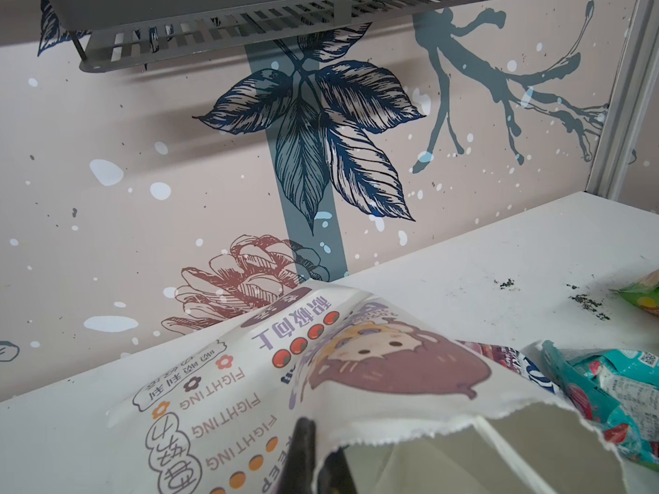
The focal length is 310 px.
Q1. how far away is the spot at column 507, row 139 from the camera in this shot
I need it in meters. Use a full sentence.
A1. Along the camera's viewing axis, the spot at column 507, row 139 is 0.583 meters out.

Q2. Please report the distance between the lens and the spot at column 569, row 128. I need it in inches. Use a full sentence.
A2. In camera coordinates, the spot at column 569, row 128 has a depth of 24.5 inches.

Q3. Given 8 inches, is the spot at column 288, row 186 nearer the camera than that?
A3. no

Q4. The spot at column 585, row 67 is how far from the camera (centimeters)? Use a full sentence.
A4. Looking through the camera, the spot at column 585, row 67 is about 57.5 centimeters away.

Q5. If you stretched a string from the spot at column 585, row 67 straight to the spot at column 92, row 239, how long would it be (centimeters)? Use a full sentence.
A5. The spot at column 585, row 67 and the spot at column 92, row 239 sit about 81.7 centimeters from each other.

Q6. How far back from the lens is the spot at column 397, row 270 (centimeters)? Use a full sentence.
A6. From where the picture was taken, the spot at column 397, row 270 is about 53.7 centimeters away.

